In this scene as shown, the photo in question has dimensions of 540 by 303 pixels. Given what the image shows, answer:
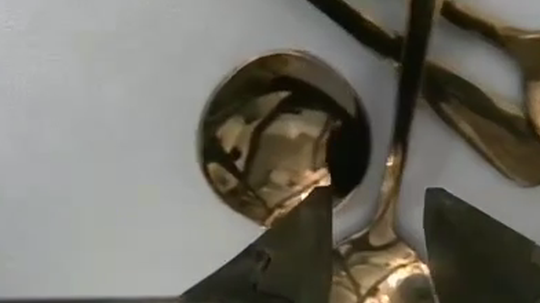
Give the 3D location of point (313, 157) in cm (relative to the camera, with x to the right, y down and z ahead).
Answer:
(1.1, 0.1, 10.9)

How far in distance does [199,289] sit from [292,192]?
5.1 cm

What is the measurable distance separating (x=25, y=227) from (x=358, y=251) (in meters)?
0.091

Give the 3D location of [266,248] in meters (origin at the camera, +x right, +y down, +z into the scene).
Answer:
(0.000, 0.016, 0.074)

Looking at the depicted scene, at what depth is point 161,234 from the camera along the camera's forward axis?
0.430 ft

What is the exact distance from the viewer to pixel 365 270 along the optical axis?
12.0 cm

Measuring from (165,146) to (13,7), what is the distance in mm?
45

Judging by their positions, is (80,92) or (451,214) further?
(80,92)

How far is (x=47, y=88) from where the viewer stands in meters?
0.114

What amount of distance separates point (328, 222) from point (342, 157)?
0.022 meters

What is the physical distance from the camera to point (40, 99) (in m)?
0.115

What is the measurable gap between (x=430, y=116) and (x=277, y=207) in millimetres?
44

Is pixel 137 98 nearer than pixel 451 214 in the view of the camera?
No

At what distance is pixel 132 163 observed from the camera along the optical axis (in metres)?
0.121

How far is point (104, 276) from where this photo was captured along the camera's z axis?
140 millimetres

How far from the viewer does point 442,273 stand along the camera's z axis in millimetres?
87

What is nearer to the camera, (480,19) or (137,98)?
(480,19)

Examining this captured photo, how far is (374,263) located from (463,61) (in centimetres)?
5.8

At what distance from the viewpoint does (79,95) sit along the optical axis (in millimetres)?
114

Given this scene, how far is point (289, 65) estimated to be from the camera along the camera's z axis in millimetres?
101

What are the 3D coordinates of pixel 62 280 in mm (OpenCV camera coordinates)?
(-59, 37, 142)
